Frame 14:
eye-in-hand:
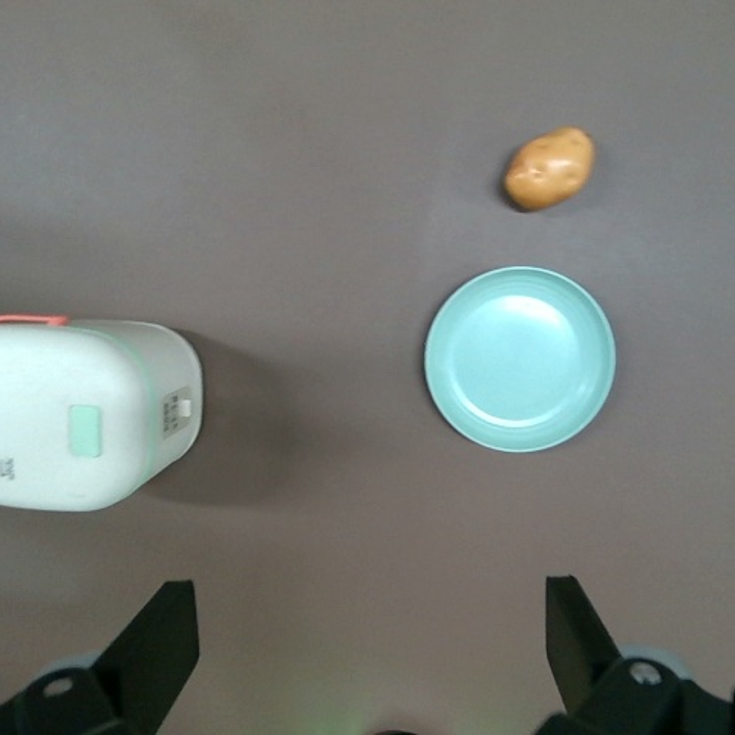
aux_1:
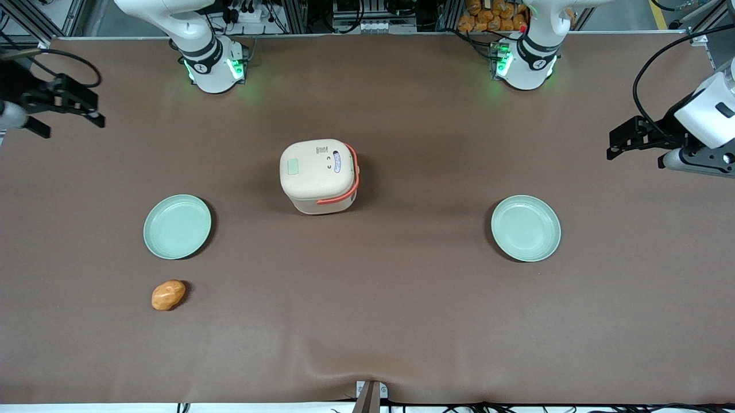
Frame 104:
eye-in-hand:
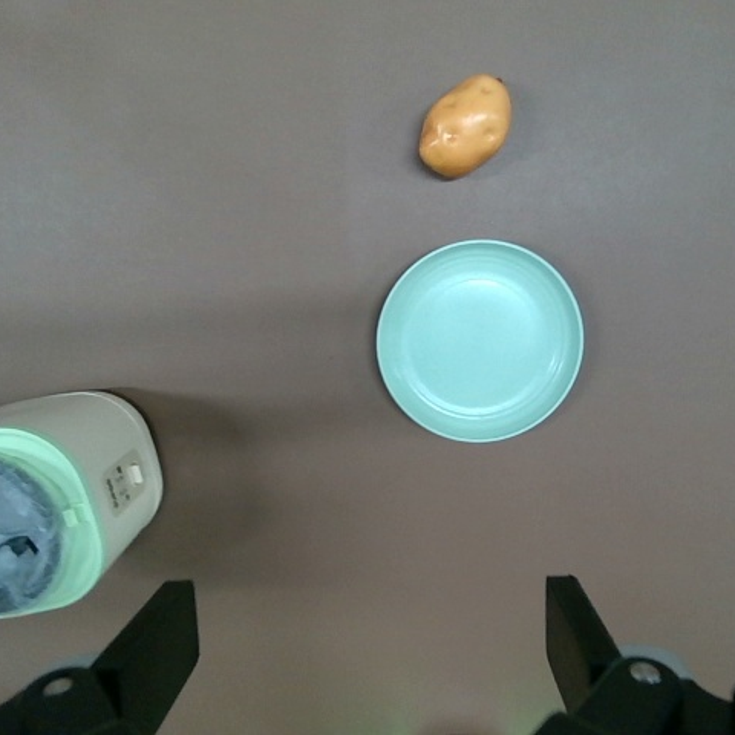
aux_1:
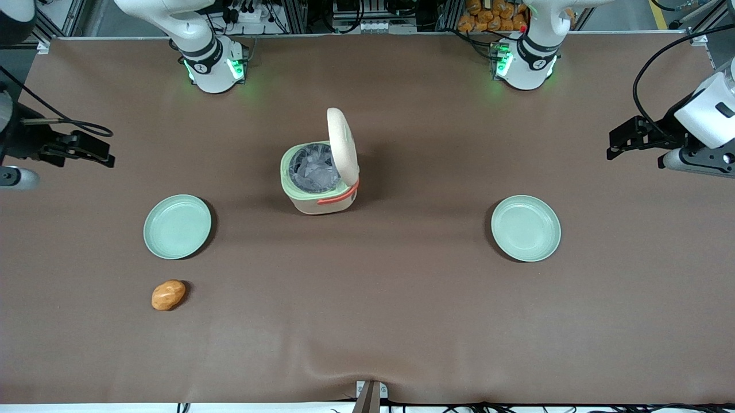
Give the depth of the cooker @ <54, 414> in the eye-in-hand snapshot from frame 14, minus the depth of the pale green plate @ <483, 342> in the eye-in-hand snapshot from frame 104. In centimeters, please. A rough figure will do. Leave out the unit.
-9
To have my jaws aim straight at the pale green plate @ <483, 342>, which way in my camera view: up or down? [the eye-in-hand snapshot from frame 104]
up
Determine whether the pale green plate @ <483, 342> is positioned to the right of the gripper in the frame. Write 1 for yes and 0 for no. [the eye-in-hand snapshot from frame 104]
1
